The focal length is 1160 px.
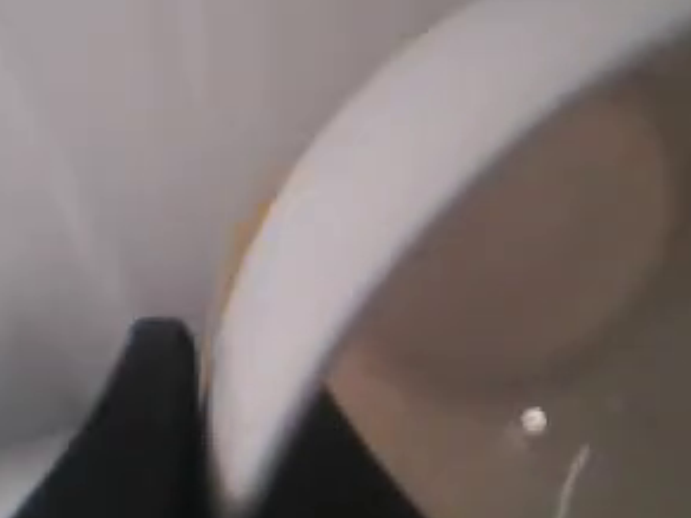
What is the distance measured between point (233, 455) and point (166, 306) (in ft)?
1.818

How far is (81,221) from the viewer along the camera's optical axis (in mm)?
605

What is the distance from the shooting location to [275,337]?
0.103 meters

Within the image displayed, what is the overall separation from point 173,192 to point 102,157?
0.042m

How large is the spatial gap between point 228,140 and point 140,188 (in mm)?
53

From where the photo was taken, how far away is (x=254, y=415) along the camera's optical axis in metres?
0.097

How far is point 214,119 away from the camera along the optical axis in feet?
1.887

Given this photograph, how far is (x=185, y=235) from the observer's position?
617mm

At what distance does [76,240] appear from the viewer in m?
0.612

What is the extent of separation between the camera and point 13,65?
1.777ft

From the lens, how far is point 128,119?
0.569 m

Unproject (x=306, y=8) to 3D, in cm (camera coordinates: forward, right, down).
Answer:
(54.3, -1.7, -11.8)

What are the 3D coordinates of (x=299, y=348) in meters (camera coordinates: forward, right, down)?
(0.102, -0.004, 0.008)

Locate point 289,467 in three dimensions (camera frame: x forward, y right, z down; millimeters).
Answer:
(90, -4, 15)

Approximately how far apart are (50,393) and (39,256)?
0.322 feet

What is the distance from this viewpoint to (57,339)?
652 millimetres
